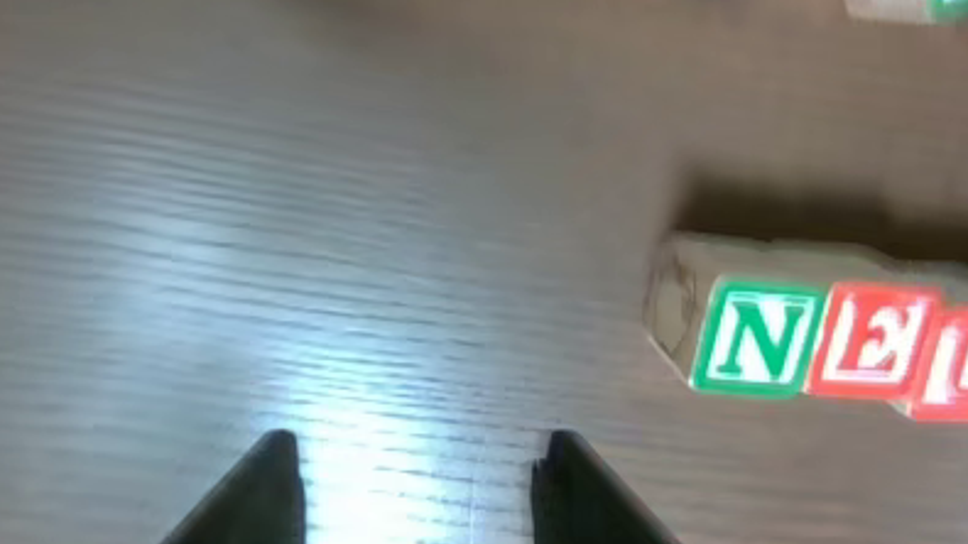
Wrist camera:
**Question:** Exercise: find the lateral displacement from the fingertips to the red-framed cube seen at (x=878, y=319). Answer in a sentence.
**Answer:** Measured sideways from the fingers, the position of the red-framed cube seen at (x=878, y=319) is 11.6 cm to the right.

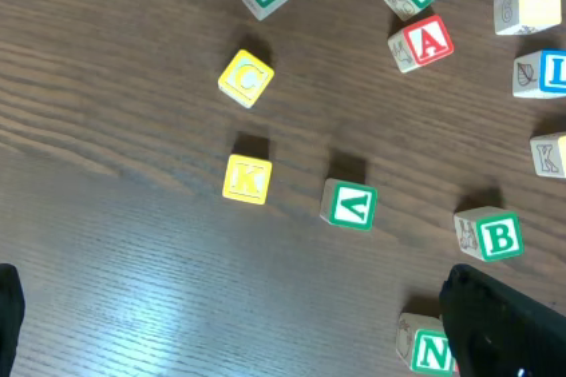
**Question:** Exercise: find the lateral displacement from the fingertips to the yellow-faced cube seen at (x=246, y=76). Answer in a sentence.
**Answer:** Measured sideways from the fingers, the position of the yellow-faced cube seen at (x=246, y=76) is 1.3 cm to the right.

